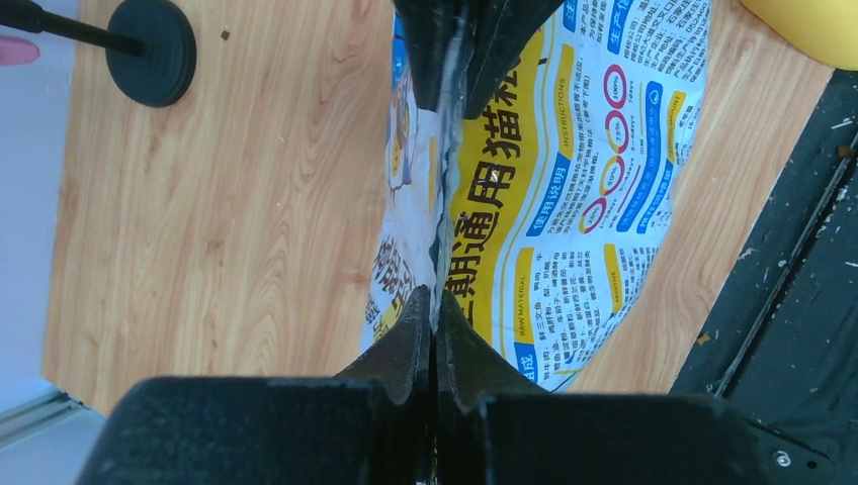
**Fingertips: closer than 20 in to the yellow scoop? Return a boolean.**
True

